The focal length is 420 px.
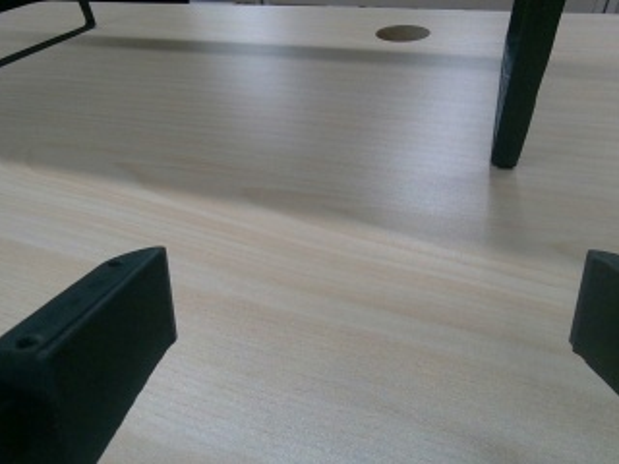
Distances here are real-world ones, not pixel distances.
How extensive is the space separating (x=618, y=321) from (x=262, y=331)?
0.18 meters

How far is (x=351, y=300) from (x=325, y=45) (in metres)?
0.43

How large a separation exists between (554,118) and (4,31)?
0.85m

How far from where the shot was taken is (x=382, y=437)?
0.19 meters

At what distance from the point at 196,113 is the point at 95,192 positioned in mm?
143

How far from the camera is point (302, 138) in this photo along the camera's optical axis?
387 millimetres

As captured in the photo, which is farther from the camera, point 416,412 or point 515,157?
point 515,157

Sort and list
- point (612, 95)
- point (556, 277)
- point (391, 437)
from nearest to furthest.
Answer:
1. point (391, 437)
2. point (556, 277)
3. point (612, 95)

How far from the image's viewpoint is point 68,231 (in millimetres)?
313

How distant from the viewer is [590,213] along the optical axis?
0.28 meters

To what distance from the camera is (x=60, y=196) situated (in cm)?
34.7

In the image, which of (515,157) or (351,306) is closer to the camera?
(351,306)

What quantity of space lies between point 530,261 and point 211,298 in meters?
0.20

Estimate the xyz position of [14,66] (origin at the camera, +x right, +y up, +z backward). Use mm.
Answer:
(-403, 227, -594)

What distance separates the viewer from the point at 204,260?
28.0 centimetres

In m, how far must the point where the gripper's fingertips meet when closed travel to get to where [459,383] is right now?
0.12

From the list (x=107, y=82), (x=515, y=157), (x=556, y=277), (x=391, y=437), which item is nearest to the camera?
(x=391, y=437)

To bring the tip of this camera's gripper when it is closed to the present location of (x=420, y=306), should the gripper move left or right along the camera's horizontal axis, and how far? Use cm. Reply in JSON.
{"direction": "right", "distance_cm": 4.9}

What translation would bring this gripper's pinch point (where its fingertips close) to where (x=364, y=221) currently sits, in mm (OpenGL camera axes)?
(24, 16, -183)

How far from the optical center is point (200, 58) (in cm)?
56.0

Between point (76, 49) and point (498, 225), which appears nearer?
point (498, 225)

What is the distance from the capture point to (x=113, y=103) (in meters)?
0.48

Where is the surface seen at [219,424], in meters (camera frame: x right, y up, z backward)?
(-0.041, -0.090, -0.197)

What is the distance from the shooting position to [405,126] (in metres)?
0.39

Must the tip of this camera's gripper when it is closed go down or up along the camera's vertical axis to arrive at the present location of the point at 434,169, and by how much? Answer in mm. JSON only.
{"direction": "up", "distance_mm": 59}

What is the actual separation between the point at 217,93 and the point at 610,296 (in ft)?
1.50

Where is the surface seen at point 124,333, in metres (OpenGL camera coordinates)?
(-0.034, -0.019, -0.078)
